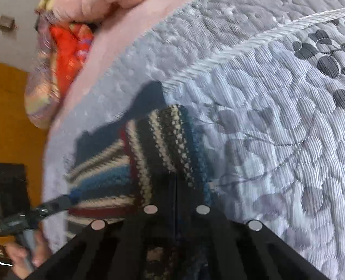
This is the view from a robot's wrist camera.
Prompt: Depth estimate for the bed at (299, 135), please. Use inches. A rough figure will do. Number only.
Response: 3

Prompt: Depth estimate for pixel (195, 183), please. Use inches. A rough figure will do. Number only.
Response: 5

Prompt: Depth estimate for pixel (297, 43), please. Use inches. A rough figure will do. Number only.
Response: 4

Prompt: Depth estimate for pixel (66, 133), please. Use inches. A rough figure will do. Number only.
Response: 19

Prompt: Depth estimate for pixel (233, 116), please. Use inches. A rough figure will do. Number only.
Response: 5

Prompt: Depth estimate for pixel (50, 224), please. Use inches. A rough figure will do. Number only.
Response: 22

